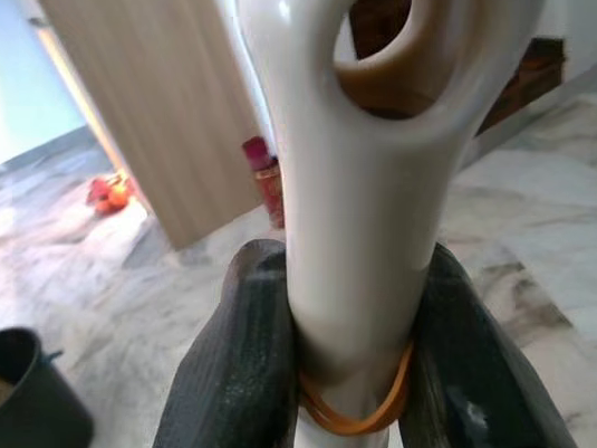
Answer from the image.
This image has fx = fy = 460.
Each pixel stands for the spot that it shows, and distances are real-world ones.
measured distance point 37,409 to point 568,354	1062 mm
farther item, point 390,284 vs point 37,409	point 37,409
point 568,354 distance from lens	890 mm
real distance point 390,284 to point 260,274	21 mm
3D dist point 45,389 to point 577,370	1058 mm
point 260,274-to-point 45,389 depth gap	848 mm
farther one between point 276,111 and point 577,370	point 577,370
